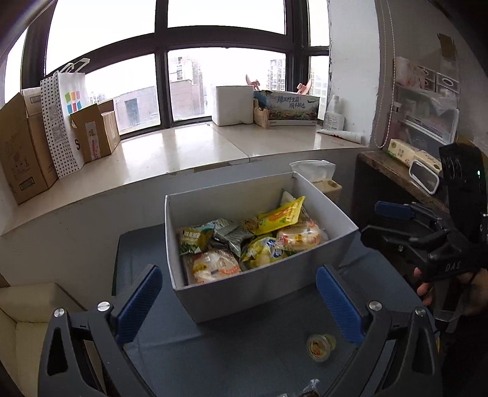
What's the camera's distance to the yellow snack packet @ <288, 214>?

34.2cm.

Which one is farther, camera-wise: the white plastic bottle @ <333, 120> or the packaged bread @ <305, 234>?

The white plastic bottle.

